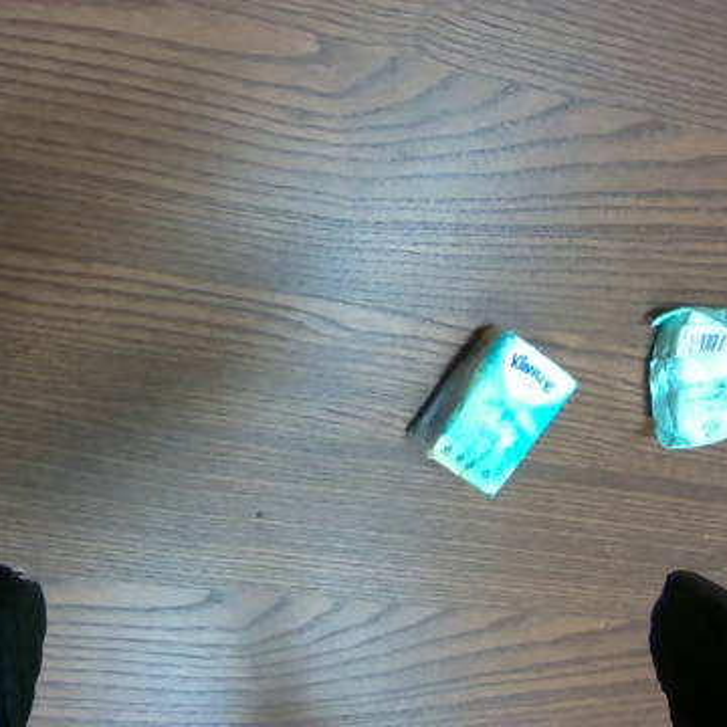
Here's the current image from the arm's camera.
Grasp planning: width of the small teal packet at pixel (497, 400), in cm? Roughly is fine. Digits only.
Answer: 7
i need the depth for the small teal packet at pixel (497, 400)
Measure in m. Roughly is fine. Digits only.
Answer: 0.32
